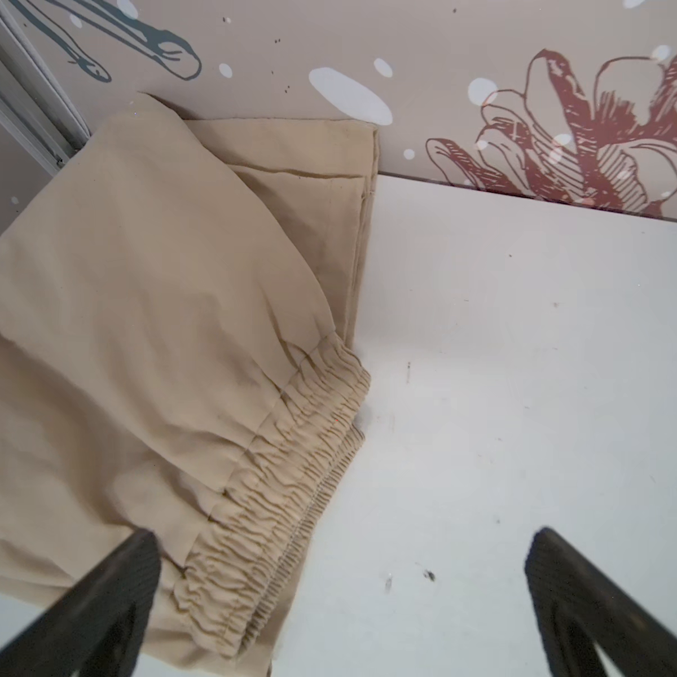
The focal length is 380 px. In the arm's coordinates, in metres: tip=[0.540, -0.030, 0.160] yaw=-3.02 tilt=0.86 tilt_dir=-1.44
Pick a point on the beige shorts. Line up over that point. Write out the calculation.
Beige shorts: at (124, 351)
Going straight down, the gripper lands at: (338, 521)
Error right in the image: about -0.123 m
Error up in the image: about 0.085 m
Image right, in the arm's axes = (cos(yaw), sin(yaw)) = (cos(-3.02), sin(-3.02)) = (-0.993, -0.121)
Image up, in the arm's axes = (-sin(yaw), cos(yaw)) = (0.121, -0.993)
Move = error right * image right + error up * image up = -0.123 * (-0.993, -0.121) + 0.085 * (0.121, -0.993) = (0.132, -0.070) m
New position = tip + move = (0.540, -0.030) + (0.132, -0.070) = (0.672, -0.100) m
Distance to move = sqrt(0.132^2 + (-0.070)^2) = 0.149 m
Already lined up (within 0.02 m)? 0.149 >= 0.02, so no
